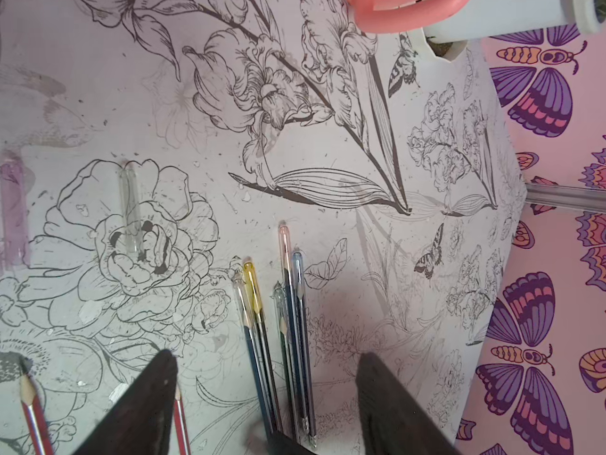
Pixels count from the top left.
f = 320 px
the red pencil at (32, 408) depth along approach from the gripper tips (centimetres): 3.8
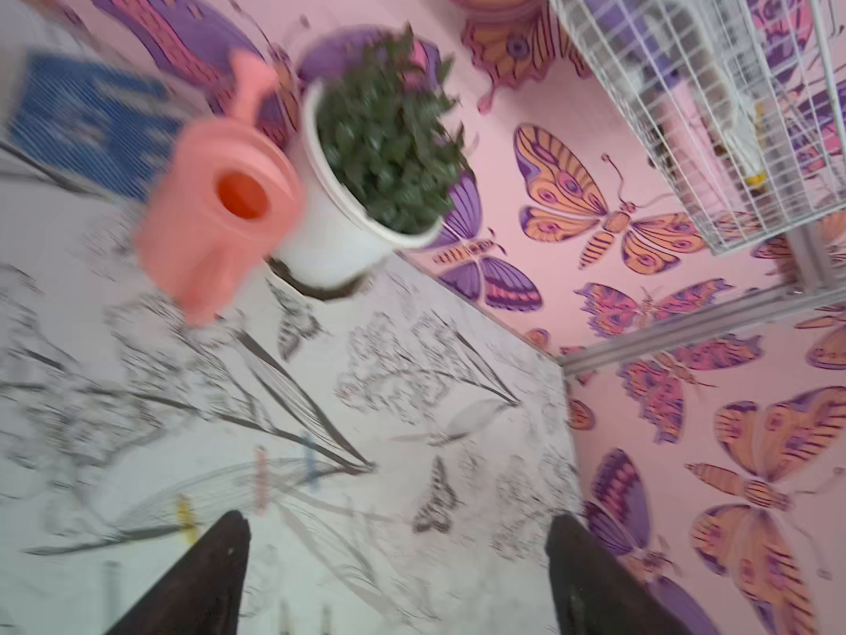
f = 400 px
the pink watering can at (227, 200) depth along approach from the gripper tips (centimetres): 22.4
